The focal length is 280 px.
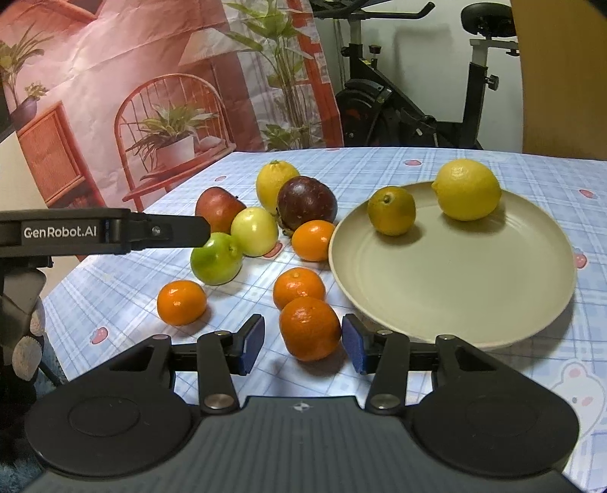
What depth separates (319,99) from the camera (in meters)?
1.07

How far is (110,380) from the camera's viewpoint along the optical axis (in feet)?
0.17

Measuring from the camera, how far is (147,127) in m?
0.77

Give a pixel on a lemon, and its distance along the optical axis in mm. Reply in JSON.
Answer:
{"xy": [467, 189], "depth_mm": 198}

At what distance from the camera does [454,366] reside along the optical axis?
0.06m

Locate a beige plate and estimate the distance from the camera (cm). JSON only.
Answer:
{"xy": [474, 288], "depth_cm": 16.7}

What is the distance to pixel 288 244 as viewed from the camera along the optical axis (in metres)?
0.27

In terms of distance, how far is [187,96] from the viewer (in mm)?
800

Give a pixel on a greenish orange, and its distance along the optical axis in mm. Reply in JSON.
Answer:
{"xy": [392, 211], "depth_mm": 219}

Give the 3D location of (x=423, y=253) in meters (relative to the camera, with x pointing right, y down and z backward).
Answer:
(0.097, 0.005, -0.210)

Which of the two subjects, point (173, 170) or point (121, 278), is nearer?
point (121, 278)

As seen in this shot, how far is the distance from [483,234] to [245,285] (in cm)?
20.9

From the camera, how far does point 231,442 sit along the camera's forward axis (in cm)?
4.3

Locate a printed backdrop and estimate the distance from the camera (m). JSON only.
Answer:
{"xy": [152, 94], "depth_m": 0.730}

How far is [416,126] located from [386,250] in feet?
2.43

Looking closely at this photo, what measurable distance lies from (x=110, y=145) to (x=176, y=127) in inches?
9.16

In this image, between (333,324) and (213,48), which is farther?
(213,48)

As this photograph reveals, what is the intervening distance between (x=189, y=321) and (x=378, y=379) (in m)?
0.17

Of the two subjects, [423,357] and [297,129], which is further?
[297,129]

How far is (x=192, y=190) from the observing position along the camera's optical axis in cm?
50.7

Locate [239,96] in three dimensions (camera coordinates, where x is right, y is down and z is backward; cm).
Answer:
(-21.6, -54.0, -89.9)
